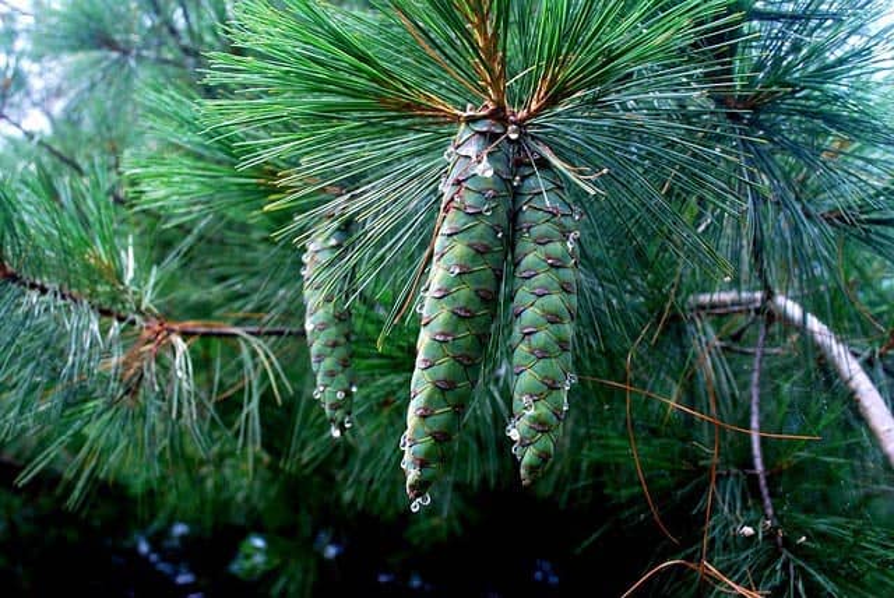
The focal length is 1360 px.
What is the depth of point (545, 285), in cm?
48.4
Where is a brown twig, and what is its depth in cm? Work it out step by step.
Position in the image: (755, 429)
Edges: (763, 317), (780, 547)
Size in the image = √((780 - 763)² + (547 - 317)²) = 231 px
Actual size ≈ 11.9 cm
Distance from the camera = focal length · actual size / size in the image = 1360 · 11.9 / 231 = 70.1 cm
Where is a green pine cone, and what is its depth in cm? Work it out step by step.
Position in the image: (457, 301)
Edges: (415, 507), (491, 122)
Size in the image = √((491 - 415)² + (507 - 122)²) = 392 px
Actual size ≈ 14.0 cm
Distance from the camera = focal length · actual size / size in the image = 1360 · 14.0 / 392 = 48.6 cm
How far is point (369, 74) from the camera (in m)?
0.519
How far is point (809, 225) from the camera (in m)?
0.659
